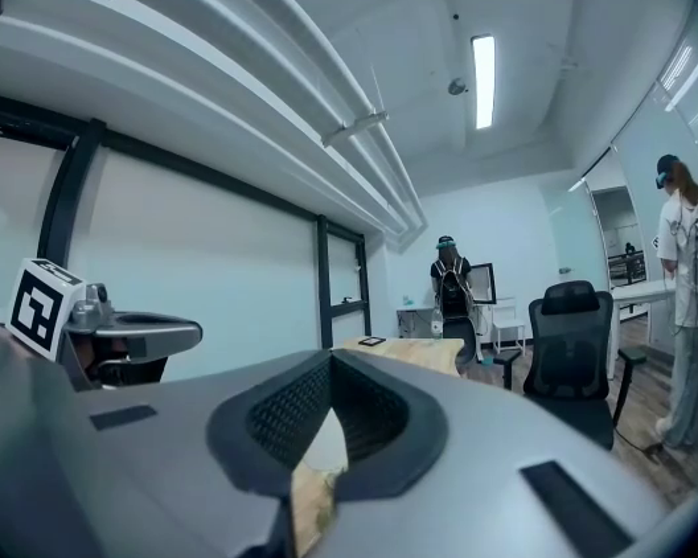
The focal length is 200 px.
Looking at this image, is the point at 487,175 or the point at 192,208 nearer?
the point at 192,208

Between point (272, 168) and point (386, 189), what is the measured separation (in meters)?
1.19

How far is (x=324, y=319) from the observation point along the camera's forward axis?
1780mm

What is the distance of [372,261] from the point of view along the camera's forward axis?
2603 millimetres

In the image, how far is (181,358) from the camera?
31.32 inches

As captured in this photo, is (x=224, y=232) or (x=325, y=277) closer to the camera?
(x=224, y=232)

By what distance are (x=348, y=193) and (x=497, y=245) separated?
256.6 centimetres

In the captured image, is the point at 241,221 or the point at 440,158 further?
the point at 440,158

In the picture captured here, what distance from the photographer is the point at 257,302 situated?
1249 mm

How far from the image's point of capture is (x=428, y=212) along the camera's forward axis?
3.29 m

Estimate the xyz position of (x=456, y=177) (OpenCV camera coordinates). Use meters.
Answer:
(1.936, -1.728, 3.032)

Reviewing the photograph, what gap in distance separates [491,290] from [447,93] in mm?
2568

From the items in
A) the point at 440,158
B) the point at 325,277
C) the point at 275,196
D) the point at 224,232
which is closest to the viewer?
the point at 224,232

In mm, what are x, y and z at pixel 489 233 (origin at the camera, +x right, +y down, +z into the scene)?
(2284, -677, 2827)

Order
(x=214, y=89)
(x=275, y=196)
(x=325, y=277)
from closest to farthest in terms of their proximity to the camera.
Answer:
(x=214, y=89) < (x=275, y=196) < (x=325, y=277)

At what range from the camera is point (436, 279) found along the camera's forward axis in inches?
82.84

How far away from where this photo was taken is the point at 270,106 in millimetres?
765

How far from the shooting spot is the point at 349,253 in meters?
2.47

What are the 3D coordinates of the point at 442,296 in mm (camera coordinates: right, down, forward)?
(950, 195, 1965)

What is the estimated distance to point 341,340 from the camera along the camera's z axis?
2.11 meters

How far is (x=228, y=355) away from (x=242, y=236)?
747 mm

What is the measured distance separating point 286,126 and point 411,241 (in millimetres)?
2914

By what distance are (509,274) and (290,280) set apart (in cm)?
318.4
